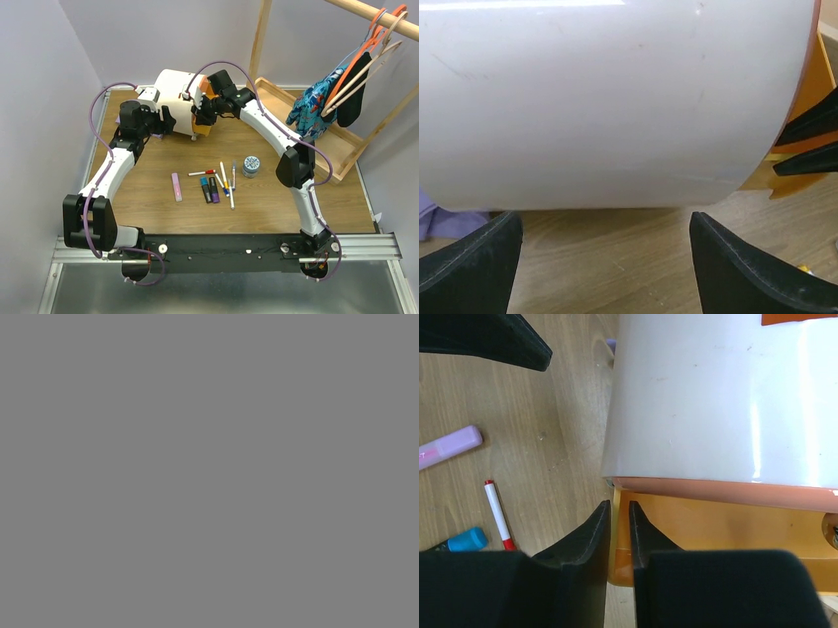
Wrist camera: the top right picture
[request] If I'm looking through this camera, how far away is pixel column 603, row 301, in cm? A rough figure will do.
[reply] about 32 centimeters
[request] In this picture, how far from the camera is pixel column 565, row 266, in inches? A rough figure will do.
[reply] about 13 inches
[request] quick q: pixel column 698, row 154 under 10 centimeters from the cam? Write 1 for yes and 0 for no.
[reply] 0
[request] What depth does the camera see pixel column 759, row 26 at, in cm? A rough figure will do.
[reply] about 15 centimeters
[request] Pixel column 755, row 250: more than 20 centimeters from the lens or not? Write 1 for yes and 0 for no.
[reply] 0
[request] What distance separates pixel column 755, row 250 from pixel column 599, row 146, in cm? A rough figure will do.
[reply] about 8 centimeters
